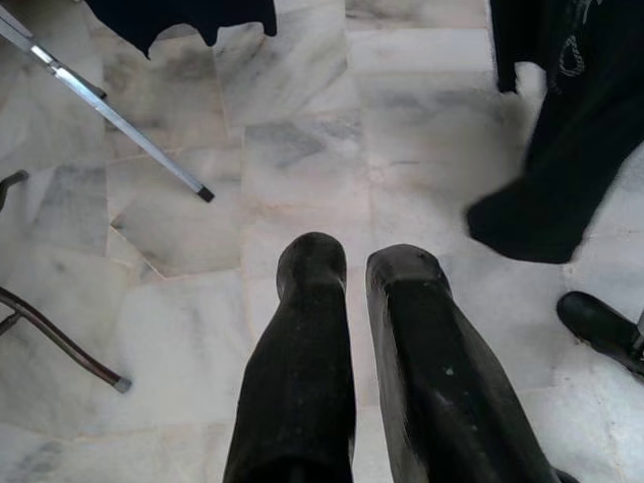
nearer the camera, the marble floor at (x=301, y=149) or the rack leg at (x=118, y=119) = the rack leg
